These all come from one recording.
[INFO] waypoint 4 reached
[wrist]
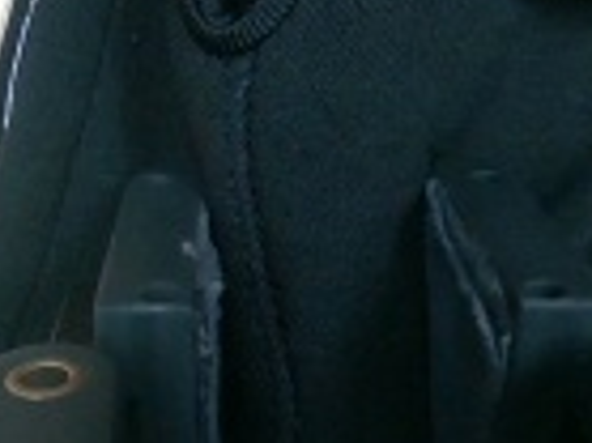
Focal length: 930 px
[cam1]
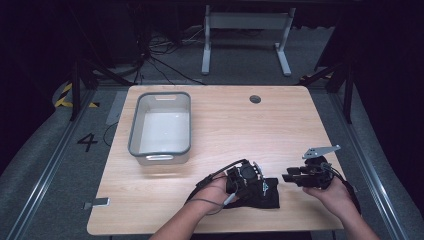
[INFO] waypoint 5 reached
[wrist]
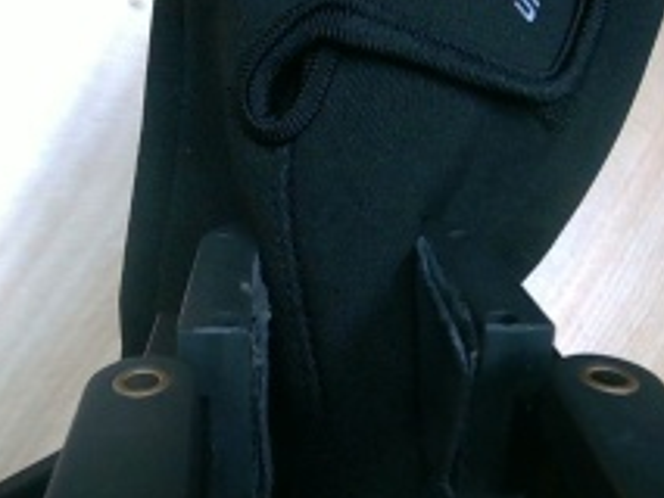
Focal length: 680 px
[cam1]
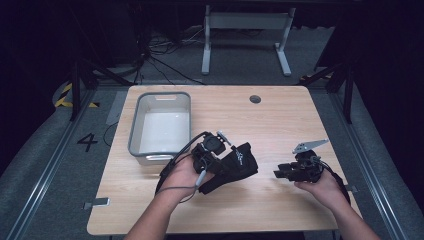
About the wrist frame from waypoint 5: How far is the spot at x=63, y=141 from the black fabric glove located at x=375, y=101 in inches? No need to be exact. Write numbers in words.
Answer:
six inches
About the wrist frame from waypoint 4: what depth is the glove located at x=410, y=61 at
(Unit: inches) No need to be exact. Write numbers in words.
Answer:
four inches
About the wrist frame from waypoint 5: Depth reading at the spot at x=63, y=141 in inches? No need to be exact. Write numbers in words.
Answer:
eight inches
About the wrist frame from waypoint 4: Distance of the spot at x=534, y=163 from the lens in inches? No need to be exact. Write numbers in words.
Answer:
four inches
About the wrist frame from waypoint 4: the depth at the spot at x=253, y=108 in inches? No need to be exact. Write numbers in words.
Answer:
three inches
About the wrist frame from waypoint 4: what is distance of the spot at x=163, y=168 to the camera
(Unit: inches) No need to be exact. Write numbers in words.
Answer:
four inches
